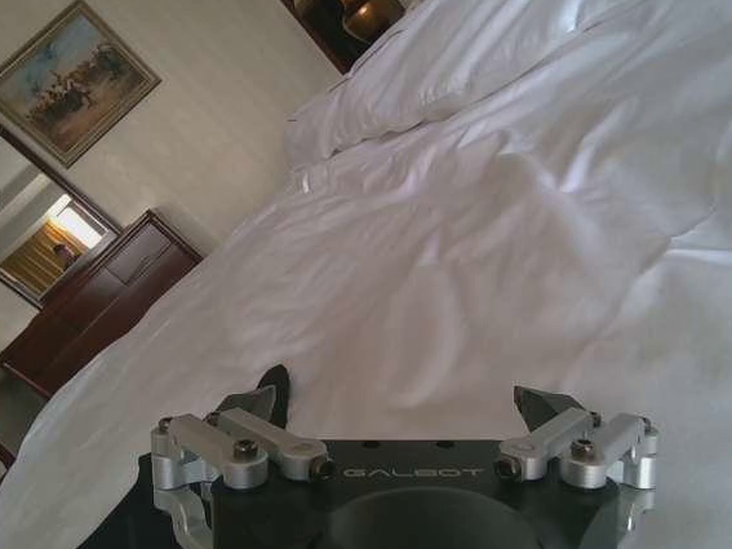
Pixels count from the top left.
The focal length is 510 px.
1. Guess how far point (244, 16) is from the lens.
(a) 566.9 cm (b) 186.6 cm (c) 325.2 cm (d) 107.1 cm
c
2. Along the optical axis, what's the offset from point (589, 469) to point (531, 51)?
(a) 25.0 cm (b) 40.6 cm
b
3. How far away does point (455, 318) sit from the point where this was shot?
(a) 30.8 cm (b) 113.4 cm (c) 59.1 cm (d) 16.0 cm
a
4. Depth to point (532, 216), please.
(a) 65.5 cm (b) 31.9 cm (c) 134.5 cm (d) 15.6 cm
b
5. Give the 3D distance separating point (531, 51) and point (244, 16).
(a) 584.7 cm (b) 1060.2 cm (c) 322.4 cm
c
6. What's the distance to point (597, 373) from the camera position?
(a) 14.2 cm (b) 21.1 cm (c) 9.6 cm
b
